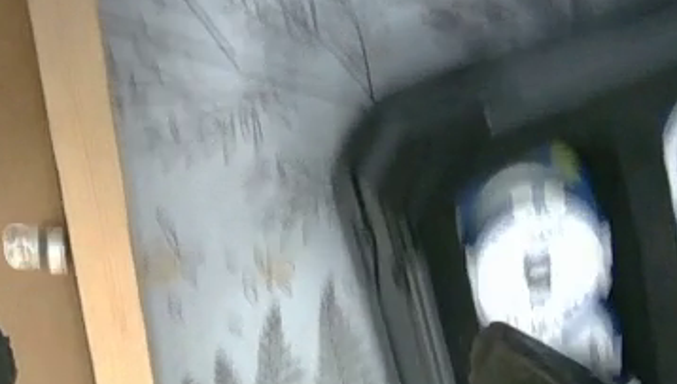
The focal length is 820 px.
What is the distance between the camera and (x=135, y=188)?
0.690ft

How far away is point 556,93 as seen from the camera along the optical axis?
18.6cm

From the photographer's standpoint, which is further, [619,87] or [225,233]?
[225,233]

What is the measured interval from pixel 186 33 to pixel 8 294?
0.081 metres

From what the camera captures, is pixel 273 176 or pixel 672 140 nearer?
pixel 672 140

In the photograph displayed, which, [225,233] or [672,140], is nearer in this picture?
[672,140]

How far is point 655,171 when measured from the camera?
199mm

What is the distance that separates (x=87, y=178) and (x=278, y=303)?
0.068 metres

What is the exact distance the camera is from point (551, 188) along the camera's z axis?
0.201m

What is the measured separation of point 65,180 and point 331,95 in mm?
74

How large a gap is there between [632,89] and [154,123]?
0.371 feet

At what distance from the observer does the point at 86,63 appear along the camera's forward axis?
7.58 inches

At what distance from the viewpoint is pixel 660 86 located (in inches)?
7.56

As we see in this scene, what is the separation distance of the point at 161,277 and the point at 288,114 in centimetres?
5.6

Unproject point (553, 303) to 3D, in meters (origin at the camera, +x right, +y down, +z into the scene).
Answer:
(0.052, 0.028, 0.208)

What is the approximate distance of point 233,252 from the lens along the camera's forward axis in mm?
225

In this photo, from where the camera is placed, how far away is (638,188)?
198 millimetres

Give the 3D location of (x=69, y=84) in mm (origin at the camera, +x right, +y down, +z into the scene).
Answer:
(-65, -26, 192)

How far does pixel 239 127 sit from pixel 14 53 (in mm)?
59

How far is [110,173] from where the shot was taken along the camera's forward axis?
0.197 m

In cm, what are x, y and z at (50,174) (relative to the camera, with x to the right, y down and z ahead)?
(-7.3, -0.4, 20.1)
